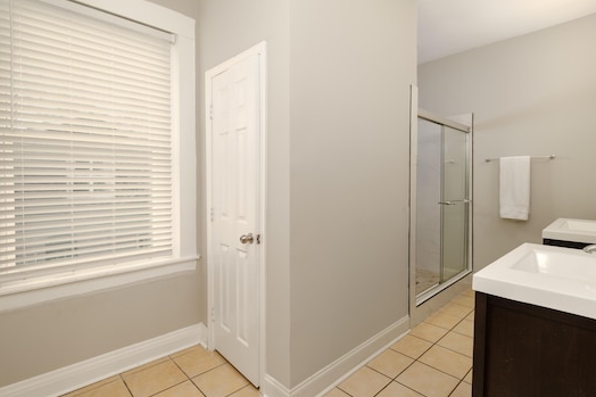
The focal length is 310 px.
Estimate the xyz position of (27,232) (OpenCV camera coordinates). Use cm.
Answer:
(-149, 19, 182)

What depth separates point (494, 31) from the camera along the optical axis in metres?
3.07

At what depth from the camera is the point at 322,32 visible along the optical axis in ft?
5.71

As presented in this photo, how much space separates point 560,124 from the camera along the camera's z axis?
2912 millimetres

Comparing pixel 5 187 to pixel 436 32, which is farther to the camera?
pixel 436 32

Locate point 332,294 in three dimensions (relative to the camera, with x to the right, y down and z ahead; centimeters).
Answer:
(21, 57, 188)

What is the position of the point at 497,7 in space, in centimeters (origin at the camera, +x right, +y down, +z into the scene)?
(177, -169, 267)

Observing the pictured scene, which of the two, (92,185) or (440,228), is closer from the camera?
(92,185)

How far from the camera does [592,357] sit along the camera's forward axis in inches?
39.2

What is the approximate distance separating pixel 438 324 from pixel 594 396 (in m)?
1.69

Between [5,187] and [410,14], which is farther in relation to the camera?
[410,14]

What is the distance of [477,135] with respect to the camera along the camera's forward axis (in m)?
3.47

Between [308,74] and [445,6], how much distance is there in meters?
1.89

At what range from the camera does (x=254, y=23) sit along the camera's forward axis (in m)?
1.82

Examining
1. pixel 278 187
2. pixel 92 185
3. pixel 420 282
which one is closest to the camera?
pixel 278 187

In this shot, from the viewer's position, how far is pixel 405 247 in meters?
2.47

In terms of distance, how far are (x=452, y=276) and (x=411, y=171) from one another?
1544mm

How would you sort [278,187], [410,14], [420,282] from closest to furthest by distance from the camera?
[278,187], [410,14], [420,282]

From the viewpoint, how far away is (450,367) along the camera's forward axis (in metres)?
2.01

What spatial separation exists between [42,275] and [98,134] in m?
0.88

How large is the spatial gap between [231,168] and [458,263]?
2.81m

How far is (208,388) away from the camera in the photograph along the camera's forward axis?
190cm

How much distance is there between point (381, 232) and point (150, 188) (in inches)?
65.3
